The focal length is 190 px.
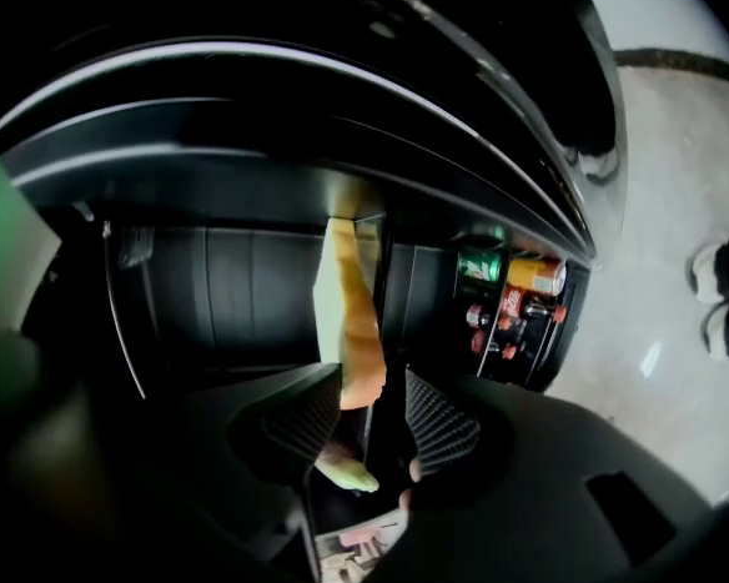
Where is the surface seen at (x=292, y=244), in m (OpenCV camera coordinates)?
(-0.129, -0.084, 0.319)

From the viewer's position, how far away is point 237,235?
0.918ft

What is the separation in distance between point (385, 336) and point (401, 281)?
13.3 centimetres

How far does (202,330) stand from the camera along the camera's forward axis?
30.1 cm

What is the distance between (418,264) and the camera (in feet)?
1.361

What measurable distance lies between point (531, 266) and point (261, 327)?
0.522 m

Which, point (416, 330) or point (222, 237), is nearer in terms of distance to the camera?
point (222, 237)

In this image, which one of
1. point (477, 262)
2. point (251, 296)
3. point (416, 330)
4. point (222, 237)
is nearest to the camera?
point (222, 237)

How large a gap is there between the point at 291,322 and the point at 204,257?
0.657 ft

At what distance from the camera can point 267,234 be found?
297 millimetres

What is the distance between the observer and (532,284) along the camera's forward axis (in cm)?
27.4

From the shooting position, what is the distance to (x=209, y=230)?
0.847 ft

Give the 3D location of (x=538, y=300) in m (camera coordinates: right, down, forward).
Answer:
(0.334, 0.024, 0.282)

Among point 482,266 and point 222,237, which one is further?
point 482,266

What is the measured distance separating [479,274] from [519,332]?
0.166 metres

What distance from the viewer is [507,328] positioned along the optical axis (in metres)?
0.361

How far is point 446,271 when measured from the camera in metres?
0.452

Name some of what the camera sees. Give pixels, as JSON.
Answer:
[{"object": "orange food wedge", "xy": [355, 336]}]
